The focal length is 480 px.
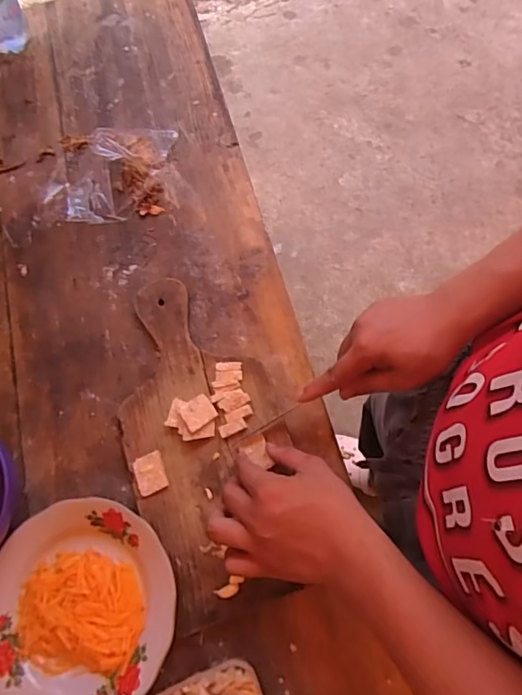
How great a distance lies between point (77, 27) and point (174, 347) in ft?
1.77

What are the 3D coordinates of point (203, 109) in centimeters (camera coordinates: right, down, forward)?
(-8.2, -33.6, 64.2)

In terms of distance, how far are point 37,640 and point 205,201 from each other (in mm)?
491

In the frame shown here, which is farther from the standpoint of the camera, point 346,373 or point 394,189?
point 394,189

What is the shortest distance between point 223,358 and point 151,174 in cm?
25.9

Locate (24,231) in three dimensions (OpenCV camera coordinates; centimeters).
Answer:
(-30.3, -15.0, 59.7)

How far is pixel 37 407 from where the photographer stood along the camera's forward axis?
0.55m

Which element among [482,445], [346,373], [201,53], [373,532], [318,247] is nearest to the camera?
[482,445]

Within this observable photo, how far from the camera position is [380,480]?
559 millimetres

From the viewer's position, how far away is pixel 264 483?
436 millimetres

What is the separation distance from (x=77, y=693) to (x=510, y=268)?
0.53m

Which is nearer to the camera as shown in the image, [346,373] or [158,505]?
[346,373]

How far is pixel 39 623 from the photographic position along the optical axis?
484 mm

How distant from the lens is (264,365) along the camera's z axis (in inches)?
21.63

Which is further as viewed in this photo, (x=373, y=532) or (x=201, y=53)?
(x=201, y=53)

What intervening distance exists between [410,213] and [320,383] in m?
1.13

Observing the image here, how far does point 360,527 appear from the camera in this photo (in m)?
0.41

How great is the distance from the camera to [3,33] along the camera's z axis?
63.2 cm

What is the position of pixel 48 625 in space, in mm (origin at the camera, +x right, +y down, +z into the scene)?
(-197, 253, 482)

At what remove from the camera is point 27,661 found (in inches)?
18.82

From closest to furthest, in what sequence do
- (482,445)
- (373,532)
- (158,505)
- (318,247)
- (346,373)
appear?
(482,445) → (373,532) → (346,373) → (158,505) → (318,247)

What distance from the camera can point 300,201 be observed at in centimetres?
146.7

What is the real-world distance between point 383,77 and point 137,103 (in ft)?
4.00
